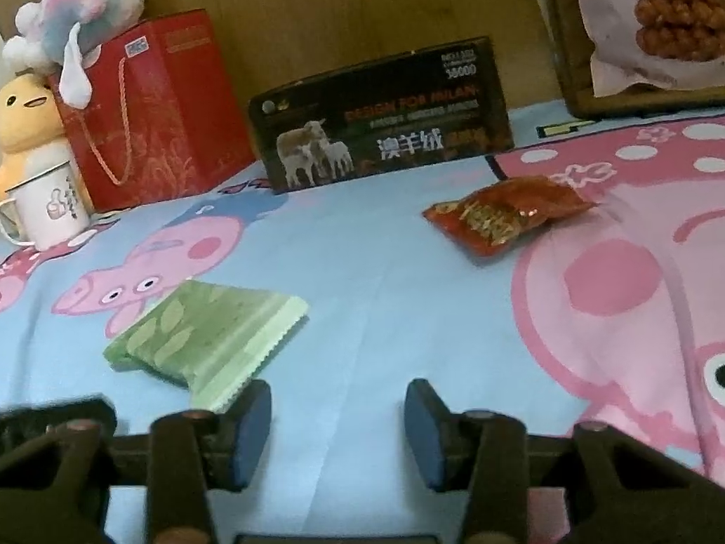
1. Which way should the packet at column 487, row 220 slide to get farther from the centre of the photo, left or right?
right
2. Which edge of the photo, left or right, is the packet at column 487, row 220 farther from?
left
